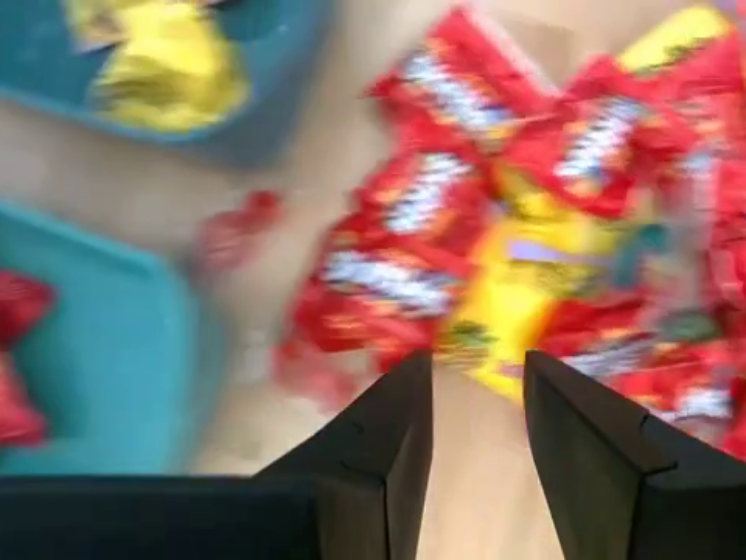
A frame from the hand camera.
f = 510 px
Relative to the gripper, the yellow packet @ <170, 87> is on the left.
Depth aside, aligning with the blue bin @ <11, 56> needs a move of 220 mm left and 77 mm up.
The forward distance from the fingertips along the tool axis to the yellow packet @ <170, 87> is 144 mm.
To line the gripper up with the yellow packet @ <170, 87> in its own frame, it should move 133 mm left and 62 mm up.
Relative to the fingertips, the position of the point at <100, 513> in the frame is lower.
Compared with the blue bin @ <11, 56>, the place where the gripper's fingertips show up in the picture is lower.
